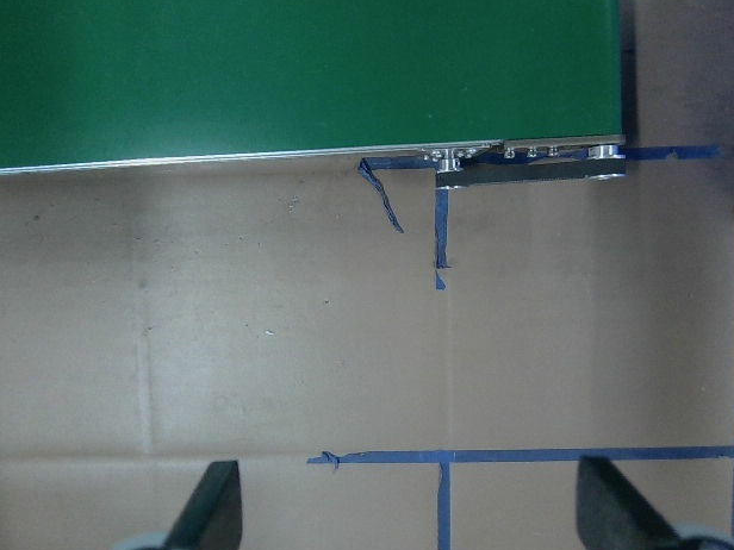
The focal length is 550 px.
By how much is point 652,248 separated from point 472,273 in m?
0.143

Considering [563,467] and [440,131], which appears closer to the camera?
[440,131]

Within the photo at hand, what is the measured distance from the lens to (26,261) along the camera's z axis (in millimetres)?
457

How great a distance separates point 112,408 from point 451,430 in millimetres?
284

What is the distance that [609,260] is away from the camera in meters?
0.437

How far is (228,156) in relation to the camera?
1.216 feet

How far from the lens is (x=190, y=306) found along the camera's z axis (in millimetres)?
455

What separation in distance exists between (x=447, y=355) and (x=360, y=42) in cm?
24.7

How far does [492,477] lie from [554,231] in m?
0.209

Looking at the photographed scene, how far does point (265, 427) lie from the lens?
462 mm

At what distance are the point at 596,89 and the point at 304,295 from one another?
261 mm

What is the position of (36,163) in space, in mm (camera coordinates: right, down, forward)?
(-228, -77, 378)

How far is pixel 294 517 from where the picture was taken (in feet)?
1.536

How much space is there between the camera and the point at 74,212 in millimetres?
451

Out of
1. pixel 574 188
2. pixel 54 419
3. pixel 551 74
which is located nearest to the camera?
pixel 551 74

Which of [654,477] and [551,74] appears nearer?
[551,74]

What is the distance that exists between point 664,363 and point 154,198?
434mm

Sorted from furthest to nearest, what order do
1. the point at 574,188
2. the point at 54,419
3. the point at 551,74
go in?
the point at 54,419, the point at 574,188, the point at 551,74

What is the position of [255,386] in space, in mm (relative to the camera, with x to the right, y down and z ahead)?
(-93, 93, 459)

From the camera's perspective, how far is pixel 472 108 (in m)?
0.362

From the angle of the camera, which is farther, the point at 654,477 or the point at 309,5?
the point at 654,477

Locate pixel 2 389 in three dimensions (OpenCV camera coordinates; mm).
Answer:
(-309, 98, 468)

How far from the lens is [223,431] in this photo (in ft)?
1.522
